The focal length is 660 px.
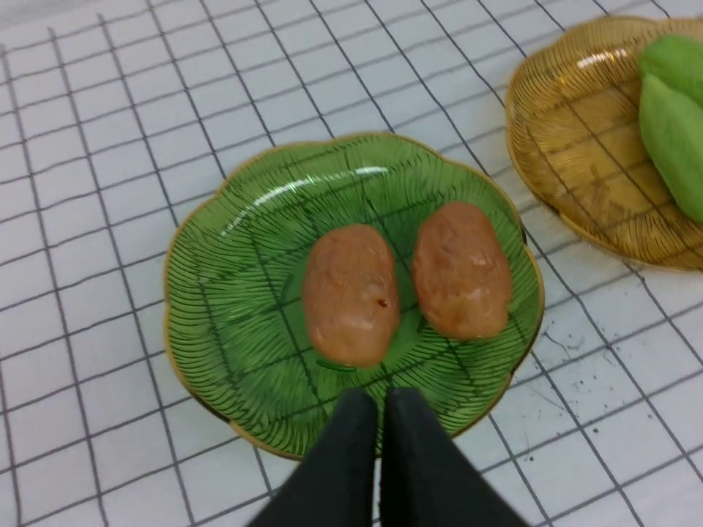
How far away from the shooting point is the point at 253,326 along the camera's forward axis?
457 millimetres

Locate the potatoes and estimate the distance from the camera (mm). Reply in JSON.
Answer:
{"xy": [350, 293], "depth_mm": 399}

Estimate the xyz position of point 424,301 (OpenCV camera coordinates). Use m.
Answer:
(0.046, 0.024, 0.413)

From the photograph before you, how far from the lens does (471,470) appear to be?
8.6 cm

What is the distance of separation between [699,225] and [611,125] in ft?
0.362

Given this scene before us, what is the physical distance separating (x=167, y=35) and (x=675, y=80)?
44.5 centimetres

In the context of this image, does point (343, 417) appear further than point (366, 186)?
No

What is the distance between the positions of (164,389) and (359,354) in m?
0.135

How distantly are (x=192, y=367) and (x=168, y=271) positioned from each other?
6.8 cm

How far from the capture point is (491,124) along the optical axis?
0.549 meters

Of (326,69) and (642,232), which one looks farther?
(326,69)

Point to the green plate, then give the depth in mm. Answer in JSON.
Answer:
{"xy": [223, 307], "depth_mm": 462}

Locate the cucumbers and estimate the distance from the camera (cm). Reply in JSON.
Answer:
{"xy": [693, 154], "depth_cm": 46.6}

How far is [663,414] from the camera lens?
1.355 ft

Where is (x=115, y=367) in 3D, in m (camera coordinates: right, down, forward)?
(-0.159, 0.070, 0.449)

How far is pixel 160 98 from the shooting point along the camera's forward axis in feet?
1.916

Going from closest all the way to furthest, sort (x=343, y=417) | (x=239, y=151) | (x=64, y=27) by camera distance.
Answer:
(x=343, y=417) < (x=239, y=151) < (x=64, y=27)

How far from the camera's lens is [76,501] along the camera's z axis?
0.403m

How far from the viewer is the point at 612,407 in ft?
1.367

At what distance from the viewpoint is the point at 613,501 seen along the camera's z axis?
38.7 cm
